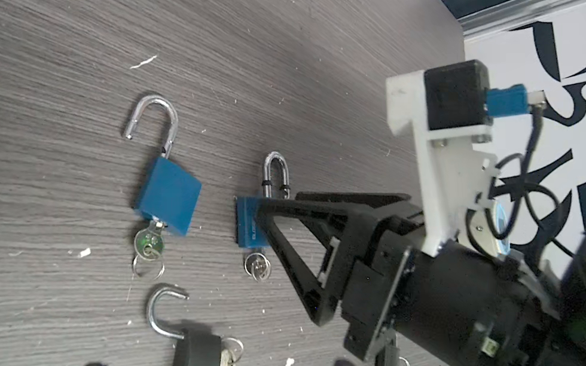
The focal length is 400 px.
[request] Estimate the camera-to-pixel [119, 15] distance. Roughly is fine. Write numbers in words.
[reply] Twenty-three centimetres
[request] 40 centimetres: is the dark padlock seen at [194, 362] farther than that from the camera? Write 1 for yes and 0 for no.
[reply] 0
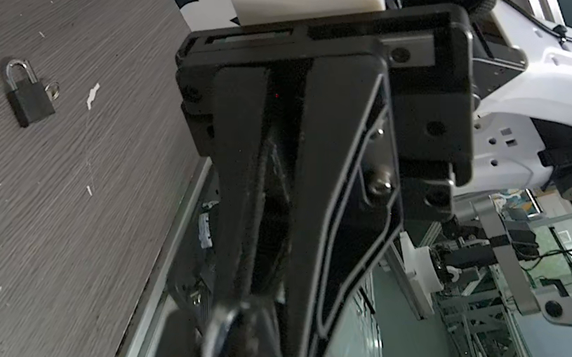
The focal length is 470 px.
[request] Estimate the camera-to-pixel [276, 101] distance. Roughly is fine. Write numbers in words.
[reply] Fifteen centimetres
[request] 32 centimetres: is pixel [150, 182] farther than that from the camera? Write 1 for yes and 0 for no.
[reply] 1
